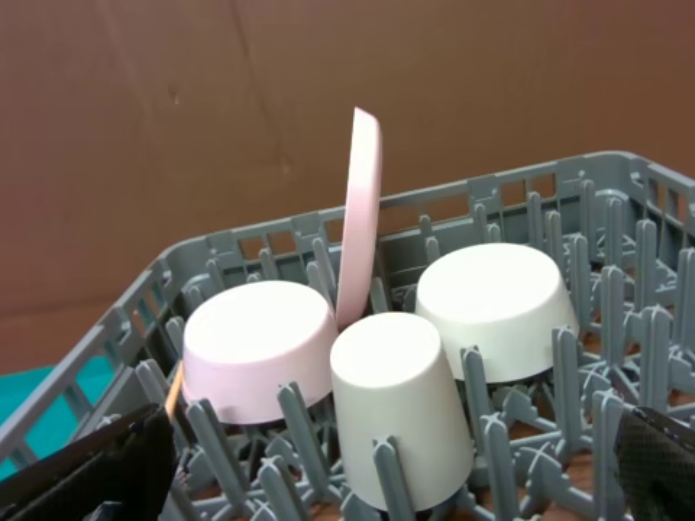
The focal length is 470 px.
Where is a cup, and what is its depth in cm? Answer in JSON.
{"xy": [393, 391], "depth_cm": 21.2}
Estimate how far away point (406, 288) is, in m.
0.482
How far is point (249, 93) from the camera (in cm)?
54.6
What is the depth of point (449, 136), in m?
0.567
